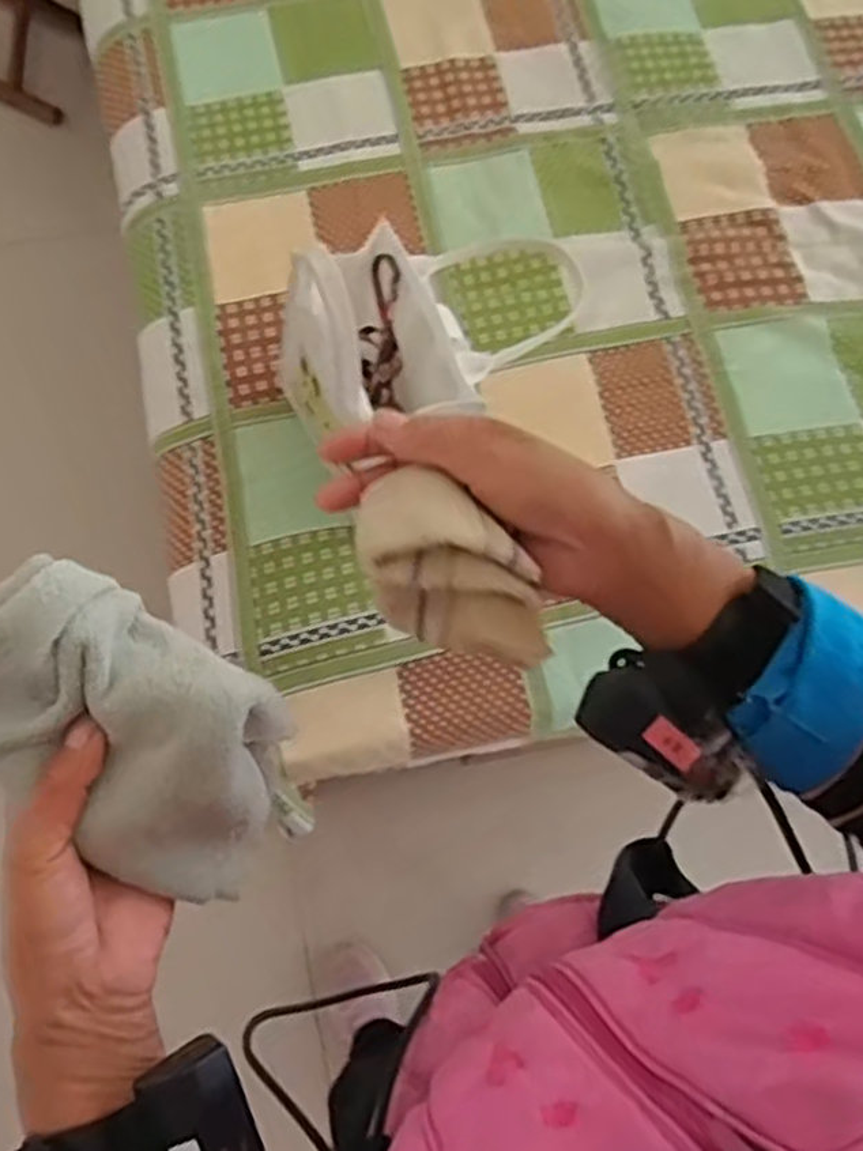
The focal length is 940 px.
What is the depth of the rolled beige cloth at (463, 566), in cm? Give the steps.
Edge pixels: (365, 489), (538, 664)
True span ≈ 10.6 cm
Span in the image = √((538 − 365)² + (664 − 489)²) = 246 px
Depth = focal length × true span ÷ span in the image = 940 × 10.6 ÷ 246 = 40.5 cm
